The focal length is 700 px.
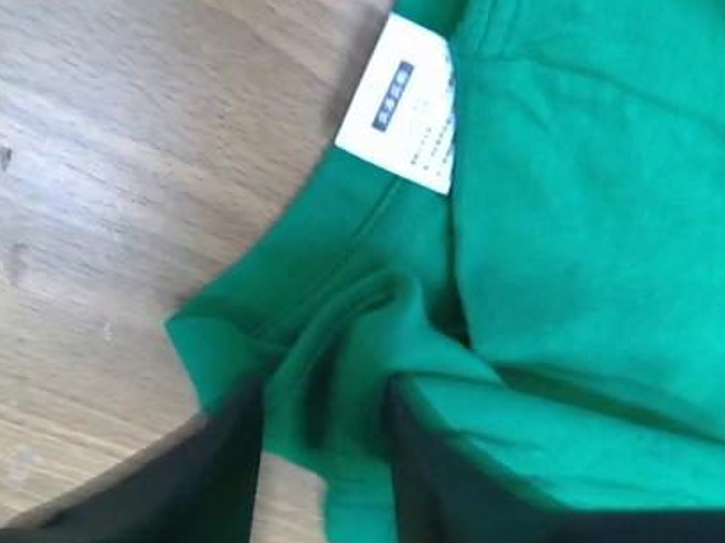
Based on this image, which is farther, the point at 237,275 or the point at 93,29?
the point at 237,275

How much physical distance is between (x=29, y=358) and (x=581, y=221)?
14.4 centimetres

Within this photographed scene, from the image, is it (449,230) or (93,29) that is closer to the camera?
(93,29)

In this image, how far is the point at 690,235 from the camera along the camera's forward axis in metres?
0.183

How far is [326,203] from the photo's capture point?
0.550 feet

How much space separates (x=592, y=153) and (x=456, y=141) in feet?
0.114

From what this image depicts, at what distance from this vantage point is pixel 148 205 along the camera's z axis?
0.538 ft

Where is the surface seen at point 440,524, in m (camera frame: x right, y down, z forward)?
(0.008, 0.026, 0.072)

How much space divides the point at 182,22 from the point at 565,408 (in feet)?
0.457

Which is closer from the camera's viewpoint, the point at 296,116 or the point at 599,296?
the point at 296,116

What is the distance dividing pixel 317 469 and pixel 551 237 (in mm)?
88

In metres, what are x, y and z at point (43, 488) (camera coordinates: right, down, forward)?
(-0.089, 0.061, 0.190)

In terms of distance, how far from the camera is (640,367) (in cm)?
19.5

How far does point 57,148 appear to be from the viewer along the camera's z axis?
156 mm

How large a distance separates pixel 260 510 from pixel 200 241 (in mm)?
87

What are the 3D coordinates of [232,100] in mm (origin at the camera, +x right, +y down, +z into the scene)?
(-29, -38, 158)

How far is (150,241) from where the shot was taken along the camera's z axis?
6.58 inches

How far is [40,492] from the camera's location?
0.190 metres

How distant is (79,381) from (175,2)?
0.319ft

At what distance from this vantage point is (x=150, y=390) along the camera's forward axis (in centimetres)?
18.3

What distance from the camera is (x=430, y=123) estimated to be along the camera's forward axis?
0.521ft
